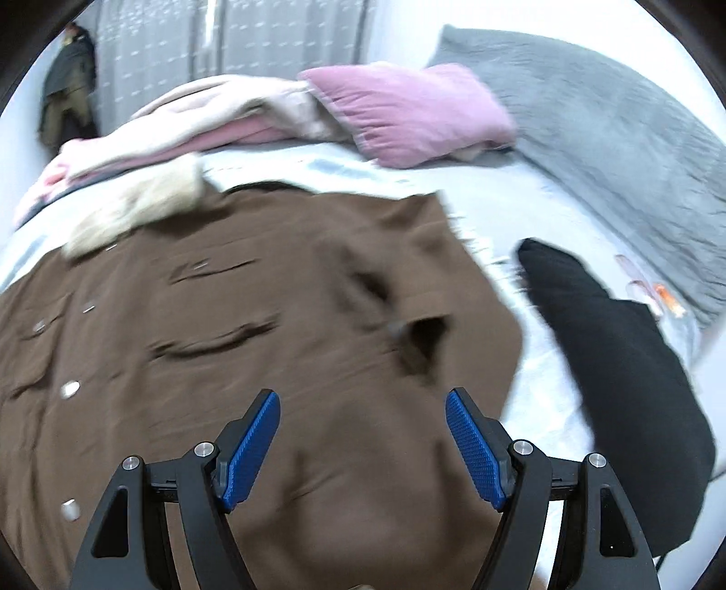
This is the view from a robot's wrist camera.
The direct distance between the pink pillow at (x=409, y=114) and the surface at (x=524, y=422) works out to 66.3 cm.
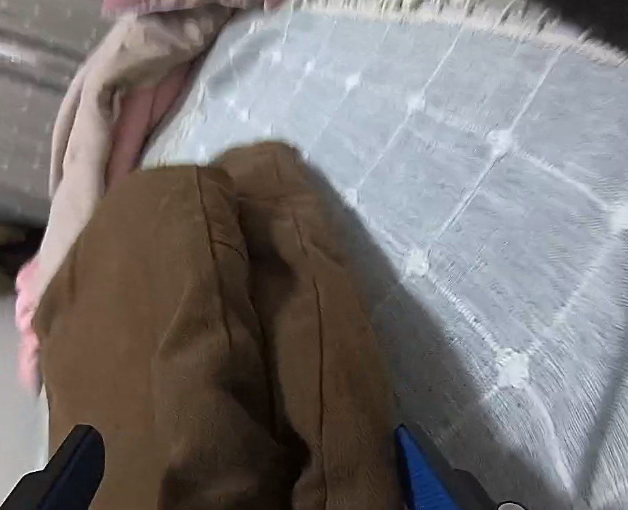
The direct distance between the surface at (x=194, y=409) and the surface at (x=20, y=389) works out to 213.8 cm.
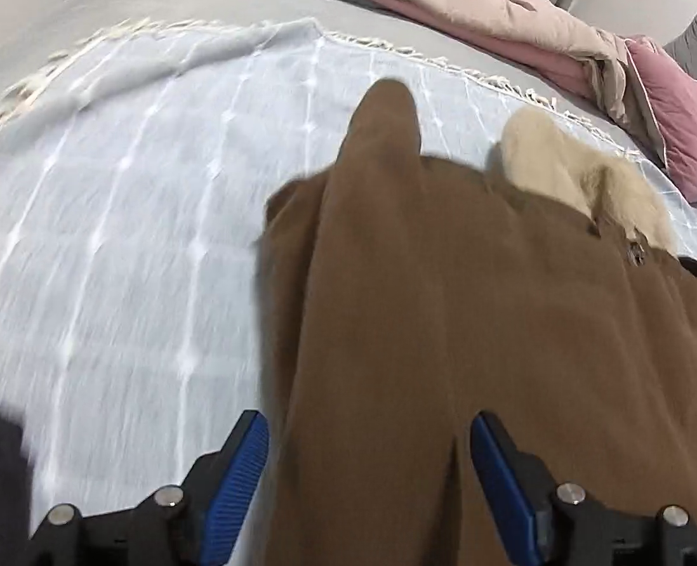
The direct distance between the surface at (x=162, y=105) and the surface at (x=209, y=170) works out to 10.4 cm.
